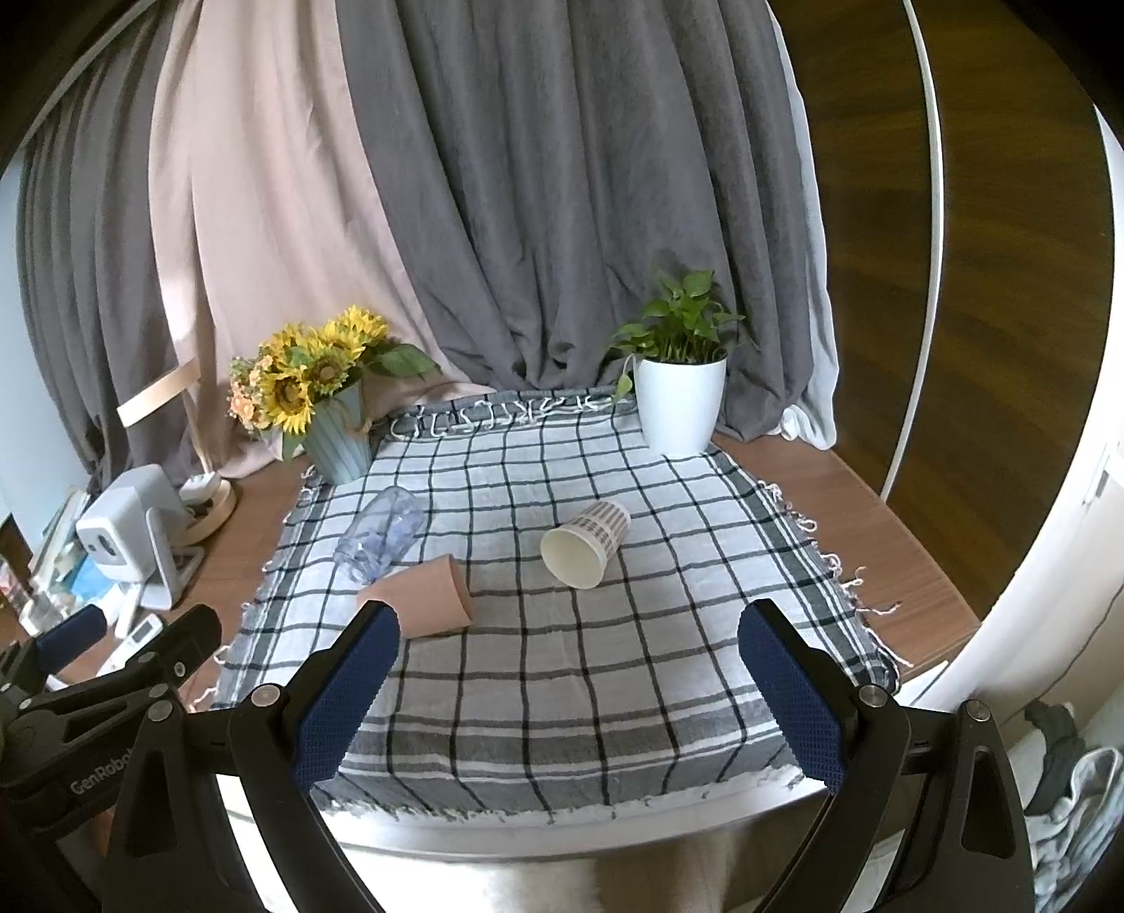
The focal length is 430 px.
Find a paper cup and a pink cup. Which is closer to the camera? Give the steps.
Paper cup: at (587, 543), depth ≈ 42.6 cm
Pink cup: at (422, 594), depth ≈ 38.3 cm
Depths: 38.3 < 42.6
Answer: pink cup
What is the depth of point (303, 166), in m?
0.46
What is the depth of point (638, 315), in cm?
72.6
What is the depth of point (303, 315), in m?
0.63
